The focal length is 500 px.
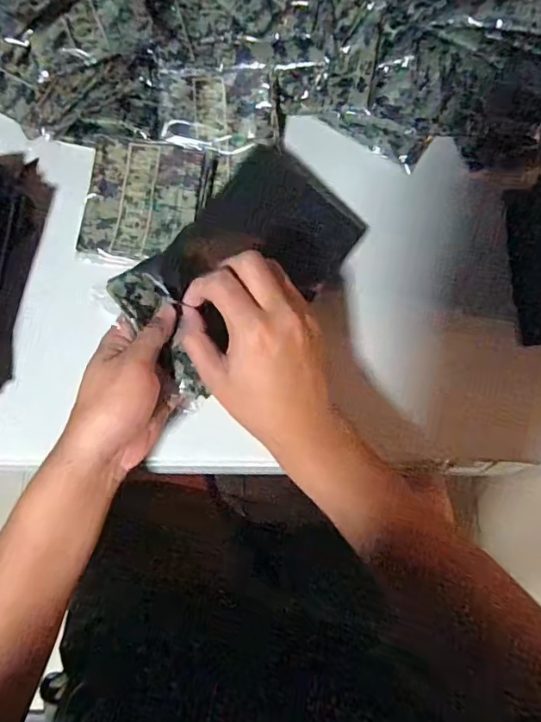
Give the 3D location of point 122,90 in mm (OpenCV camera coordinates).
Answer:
(-156, -286, 492)

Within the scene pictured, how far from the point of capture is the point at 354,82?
1.600 ft

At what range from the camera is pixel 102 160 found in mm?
495

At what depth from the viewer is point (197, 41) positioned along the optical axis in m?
0.490

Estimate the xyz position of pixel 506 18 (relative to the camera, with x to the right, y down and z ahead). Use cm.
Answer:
(21.9, -32.4, 46.2)

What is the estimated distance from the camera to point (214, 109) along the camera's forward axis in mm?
498

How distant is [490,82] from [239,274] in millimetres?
344

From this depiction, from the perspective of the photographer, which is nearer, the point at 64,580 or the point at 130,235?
the point at 64,580

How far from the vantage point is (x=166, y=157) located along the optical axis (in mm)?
496

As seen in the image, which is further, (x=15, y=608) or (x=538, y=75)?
(x=538, y=75)

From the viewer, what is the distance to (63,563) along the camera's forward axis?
1.178 feet

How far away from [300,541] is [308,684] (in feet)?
0.396

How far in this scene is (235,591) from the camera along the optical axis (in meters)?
0.543

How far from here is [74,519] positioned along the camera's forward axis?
0.353 m

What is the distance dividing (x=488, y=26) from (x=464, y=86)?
0.056 m

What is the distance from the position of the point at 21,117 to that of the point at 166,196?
0.528 feet

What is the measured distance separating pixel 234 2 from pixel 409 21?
17.3 cm

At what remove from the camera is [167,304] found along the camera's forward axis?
1.283 ft

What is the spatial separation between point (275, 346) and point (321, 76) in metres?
0.325

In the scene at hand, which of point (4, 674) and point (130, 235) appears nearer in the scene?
point (4, 674)

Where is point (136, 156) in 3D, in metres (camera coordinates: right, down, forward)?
(-0.141, -0.214, 0.496)
